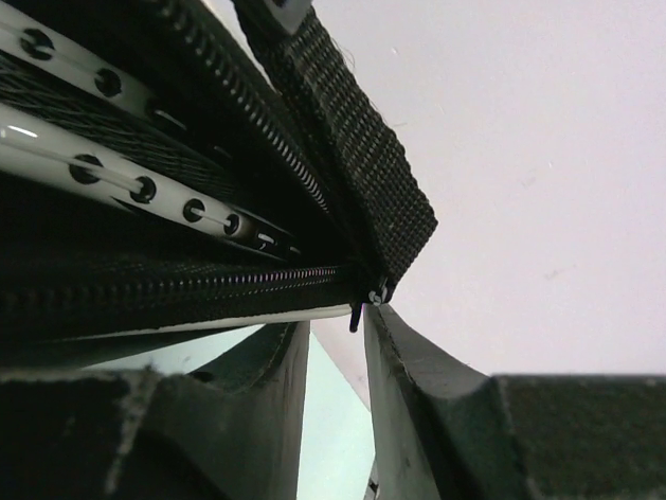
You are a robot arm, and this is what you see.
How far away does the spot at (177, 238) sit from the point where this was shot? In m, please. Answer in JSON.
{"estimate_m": 0.089}
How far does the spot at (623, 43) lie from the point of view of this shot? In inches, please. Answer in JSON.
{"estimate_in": 8.9}
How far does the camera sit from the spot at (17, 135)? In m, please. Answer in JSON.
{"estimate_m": 0.066}
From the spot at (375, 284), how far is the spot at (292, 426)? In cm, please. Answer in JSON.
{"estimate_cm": 4.1}
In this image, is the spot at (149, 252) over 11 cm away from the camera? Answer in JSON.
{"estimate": false}
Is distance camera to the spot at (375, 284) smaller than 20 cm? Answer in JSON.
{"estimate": true}
